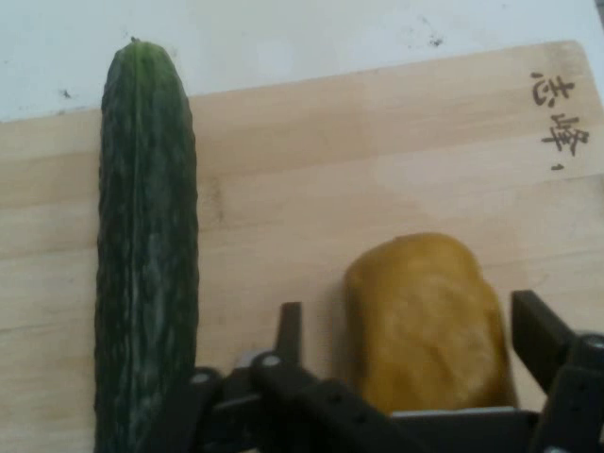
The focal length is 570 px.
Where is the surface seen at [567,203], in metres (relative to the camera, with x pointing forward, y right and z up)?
(0.249, 0.114, 0.010)

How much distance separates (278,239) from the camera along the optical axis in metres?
0.251

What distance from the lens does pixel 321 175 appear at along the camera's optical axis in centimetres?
26.0

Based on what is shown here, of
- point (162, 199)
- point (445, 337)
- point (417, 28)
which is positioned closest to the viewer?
point (445, 337)

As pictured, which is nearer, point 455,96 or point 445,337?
point 445,337

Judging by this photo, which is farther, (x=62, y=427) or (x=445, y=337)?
(x=62, y=427)

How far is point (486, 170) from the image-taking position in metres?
0.256

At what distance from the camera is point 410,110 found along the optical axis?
0.268 meters

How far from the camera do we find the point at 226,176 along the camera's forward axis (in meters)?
0.262

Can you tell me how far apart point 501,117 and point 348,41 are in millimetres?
83

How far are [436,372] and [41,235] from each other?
0.185 m

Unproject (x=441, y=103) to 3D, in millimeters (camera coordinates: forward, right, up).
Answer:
(268, 65, 57)

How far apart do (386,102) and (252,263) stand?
0.099m

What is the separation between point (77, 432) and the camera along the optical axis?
23.4 cm

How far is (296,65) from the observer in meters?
0.283

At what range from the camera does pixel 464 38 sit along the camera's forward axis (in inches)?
11.05

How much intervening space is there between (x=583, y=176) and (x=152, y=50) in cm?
19.6

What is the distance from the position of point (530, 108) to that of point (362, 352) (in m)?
0.151

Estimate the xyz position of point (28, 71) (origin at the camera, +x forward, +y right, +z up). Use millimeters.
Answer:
(293, -139, 79)

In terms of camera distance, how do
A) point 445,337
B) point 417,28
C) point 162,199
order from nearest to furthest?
1. point 445,337
2. point 162,199
3. point 417,28

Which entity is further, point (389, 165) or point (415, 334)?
point (389, 165)

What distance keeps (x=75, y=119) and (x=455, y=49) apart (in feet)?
0.610

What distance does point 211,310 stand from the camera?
243mm
